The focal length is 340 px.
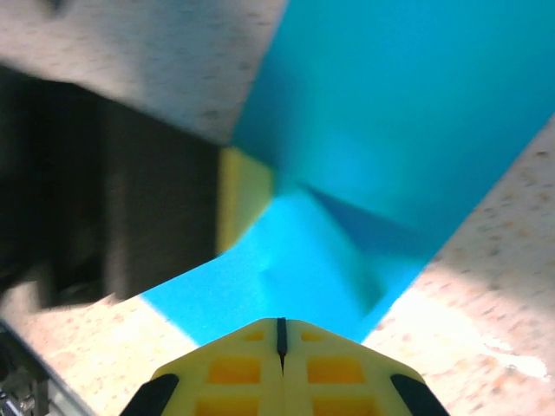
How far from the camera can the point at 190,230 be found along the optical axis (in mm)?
105

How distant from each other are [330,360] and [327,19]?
110 millimetres

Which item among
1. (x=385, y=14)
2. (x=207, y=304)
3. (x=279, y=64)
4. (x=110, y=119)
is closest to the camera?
(x=110, y=119)

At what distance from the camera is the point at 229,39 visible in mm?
142

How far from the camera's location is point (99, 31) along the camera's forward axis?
18.5 cm

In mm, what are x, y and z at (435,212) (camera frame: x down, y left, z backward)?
(0, -52, -112)

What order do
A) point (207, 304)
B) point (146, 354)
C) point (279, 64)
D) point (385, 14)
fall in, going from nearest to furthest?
point (385, 14)
point (279, 64)
point (207, 304)
point (146, 354)

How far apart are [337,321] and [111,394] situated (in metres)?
0.213

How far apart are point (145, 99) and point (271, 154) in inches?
3.25

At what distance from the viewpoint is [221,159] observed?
0.103m

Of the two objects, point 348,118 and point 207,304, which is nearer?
point 348,118

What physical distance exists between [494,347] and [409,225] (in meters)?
0.048

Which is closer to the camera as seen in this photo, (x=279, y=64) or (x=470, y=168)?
(x=470, y=168)

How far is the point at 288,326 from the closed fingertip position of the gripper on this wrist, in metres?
0.011

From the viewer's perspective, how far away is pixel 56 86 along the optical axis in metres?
0.085

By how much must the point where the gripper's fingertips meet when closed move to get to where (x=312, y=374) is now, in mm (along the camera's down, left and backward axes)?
(-1, -6, 24)

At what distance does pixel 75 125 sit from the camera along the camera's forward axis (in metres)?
0.087

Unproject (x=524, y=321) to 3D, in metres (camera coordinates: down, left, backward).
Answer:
(0.034, -0.076, -0.104)

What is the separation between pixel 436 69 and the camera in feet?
0.341

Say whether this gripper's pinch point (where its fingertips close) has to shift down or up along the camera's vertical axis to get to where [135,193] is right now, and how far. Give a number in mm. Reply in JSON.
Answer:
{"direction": "up", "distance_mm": 39}

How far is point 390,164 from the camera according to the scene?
0.117 m

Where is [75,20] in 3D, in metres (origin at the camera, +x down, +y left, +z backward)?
(-0.111, 0.118, -0.194)

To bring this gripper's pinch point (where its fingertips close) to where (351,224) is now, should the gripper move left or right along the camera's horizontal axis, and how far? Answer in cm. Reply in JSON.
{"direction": "right", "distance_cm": 2.6}

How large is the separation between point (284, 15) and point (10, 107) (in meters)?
0.097

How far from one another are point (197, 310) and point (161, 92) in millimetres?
115

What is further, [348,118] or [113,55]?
[113,55]

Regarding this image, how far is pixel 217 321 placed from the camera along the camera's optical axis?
6.97 inches
